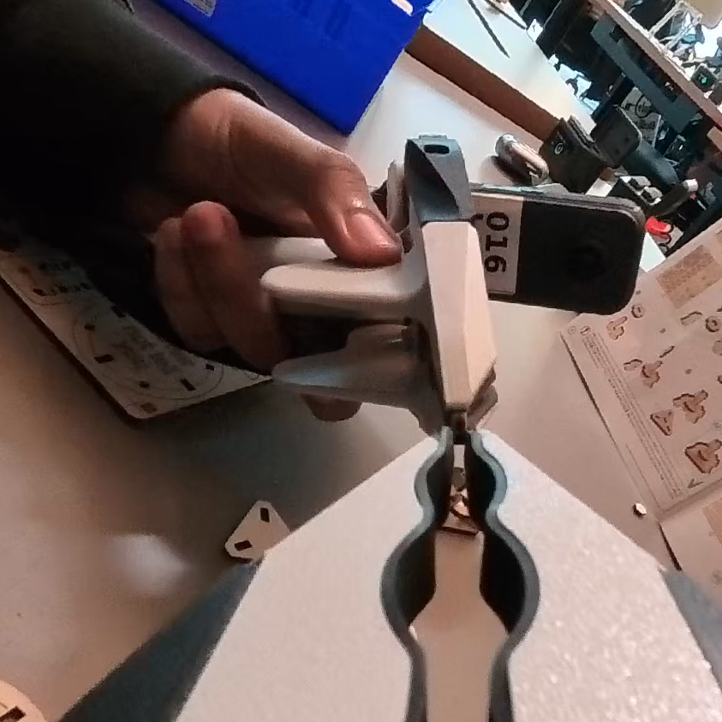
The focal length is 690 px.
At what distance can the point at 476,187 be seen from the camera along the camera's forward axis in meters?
0.29

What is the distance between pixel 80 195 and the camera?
0.30m

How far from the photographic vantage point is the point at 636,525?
374 millimetres

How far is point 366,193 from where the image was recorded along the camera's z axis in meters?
0.22

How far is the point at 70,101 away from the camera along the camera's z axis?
280mm

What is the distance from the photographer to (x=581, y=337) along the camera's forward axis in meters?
0.50

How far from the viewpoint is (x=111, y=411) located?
258 mm

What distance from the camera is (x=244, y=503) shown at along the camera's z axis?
0.25m
